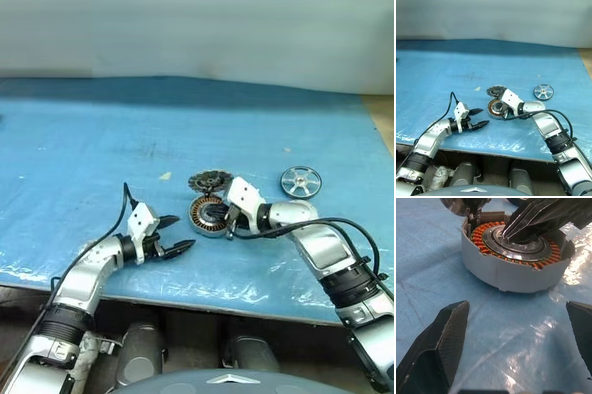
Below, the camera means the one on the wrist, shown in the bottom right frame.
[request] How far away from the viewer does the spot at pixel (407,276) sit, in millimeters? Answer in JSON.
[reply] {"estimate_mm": 125}
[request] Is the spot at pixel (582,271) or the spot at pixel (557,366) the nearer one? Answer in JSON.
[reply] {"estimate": "spot at pixel (557,366)"}
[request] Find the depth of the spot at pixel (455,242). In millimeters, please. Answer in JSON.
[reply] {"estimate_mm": 169}
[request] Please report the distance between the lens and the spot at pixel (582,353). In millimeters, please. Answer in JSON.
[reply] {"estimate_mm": 86}
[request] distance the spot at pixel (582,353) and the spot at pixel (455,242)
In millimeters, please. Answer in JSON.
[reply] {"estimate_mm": 150}
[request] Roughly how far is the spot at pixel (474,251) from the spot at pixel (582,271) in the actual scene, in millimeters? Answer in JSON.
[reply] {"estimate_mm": 124}
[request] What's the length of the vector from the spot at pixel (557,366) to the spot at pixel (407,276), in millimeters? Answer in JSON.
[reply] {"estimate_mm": 122}
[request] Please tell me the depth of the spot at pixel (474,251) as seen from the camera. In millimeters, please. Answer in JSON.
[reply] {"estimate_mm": 109}
